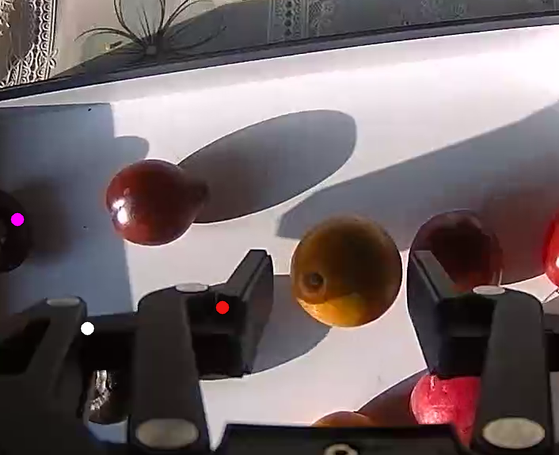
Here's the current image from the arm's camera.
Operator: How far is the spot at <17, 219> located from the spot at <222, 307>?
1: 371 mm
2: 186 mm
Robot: 2
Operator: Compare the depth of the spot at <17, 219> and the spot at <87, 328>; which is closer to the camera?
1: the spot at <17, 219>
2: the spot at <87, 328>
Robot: 2
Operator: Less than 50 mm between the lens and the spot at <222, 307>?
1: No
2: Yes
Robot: 1
